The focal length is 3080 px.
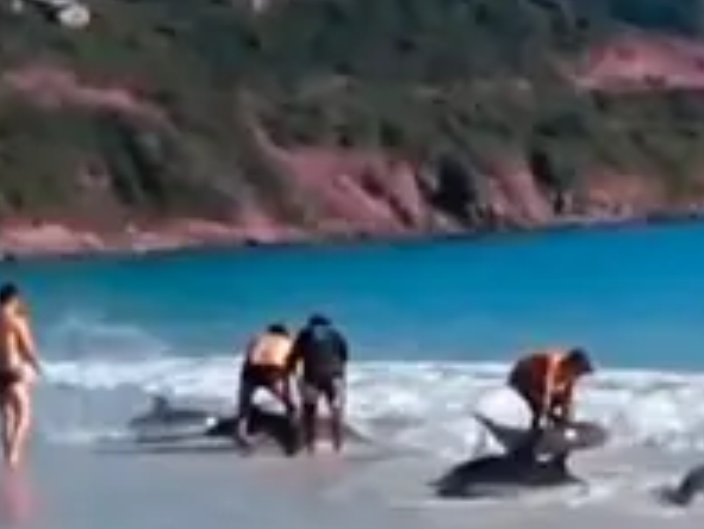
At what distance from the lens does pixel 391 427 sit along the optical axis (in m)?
25.4

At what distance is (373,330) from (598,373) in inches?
681

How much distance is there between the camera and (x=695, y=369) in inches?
1383

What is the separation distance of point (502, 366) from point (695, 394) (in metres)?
8.31

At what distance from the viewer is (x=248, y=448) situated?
75.0 ft

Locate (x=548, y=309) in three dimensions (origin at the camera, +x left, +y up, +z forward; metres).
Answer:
(-3.70, -0.84, 58.02)

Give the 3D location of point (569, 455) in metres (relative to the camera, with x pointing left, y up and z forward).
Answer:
(-1.45, -1.28, 20.49)

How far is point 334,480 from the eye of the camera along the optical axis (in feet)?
66.0

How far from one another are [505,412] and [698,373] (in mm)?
7218

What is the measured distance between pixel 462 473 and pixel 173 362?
21.0m

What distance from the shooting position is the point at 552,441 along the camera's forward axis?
1936cm

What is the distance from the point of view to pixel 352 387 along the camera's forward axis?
31851mm

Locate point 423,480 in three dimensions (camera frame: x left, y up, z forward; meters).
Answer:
(-0.46, -1.39, 19.84)

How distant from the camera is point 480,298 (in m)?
64.8

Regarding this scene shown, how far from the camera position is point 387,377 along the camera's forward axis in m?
34.0

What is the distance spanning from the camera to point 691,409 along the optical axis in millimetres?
25884
